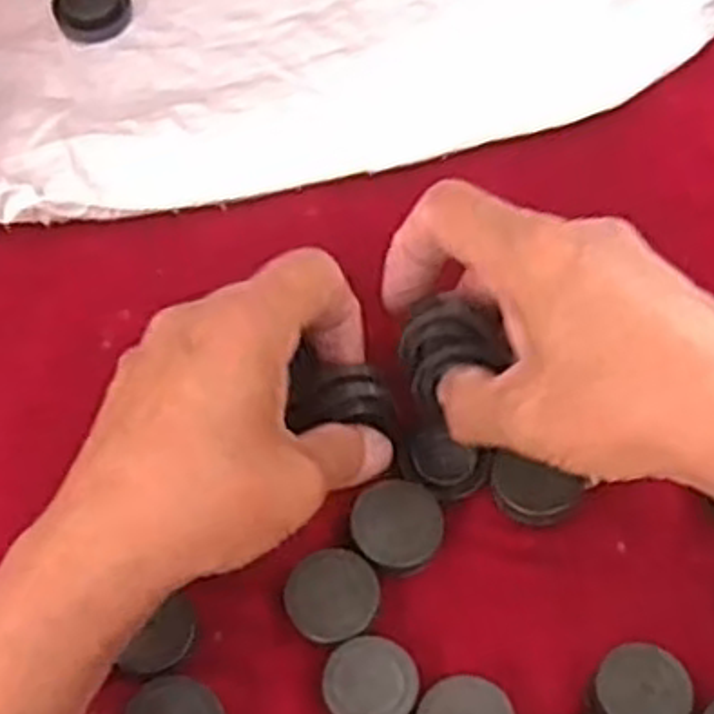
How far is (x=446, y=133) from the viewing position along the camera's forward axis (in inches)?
17.75

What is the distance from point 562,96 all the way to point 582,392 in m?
0.182

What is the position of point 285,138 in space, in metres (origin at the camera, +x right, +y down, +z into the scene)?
(-0.029, -0.084, 0.446)

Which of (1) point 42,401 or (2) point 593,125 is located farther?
(2) point 593,125

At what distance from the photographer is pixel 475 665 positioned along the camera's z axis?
1.220ft

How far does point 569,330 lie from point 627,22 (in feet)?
0.640

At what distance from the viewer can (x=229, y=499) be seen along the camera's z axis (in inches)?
12.23

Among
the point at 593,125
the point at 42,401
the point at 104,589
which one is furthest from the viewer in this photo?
the point at 593,125

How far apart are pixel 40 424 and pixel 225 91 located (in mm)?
155

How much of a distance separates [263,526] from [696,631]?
166 millimetres

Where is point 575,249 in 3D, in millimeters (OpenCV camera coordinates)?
(65, -30, 329)

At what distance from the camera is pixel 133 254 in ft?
1.441

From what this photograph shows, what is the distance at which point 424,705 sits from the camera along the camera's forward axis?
346mm

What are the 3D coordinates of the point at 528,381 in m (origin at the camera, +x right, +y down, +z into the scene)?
(0.052, 0.009, 0.329)

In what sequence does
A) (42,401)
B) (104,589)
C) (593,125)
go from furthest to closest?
(593,125) > (42,401) > (104,589)

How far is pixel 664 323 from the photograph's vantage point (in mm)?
307

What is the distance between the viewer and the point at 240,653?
370mm

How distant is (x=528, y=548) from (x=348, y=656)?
8.2cm

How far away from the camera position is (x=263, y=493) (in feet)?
1.048

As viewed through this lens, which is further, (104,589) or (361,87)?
(361,87)

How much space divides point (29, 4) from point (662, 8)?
0.871ft

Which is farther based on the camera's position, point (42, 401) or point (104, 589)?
point (42, 401)

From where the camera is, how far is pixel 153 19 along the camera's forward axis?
49.1 centimetres
